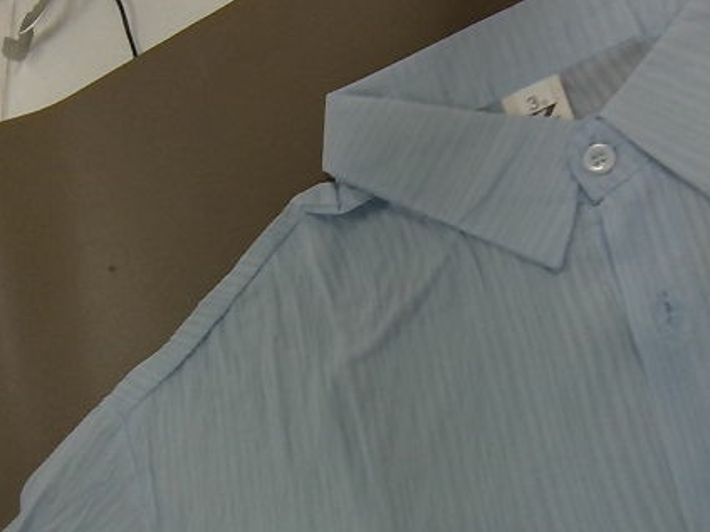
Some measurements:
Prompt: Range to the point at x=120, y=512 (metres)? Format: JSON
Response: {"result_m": 0.370}

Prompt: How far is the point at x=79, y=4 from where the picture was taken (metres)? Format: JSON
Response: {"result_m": 0.639}

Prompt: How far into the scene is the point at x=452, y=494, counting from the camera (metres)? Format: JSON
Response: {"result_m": 0.301}

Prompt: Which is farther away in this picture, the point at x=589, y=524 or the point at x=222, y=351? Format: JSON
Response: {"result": "point at x=222, y=351"}

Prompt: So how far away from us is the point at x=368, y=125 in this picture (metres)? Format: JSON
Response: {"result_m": 0.359}

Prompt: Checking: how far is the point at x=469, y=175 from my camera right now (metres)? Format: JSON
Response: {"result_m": 0.332}

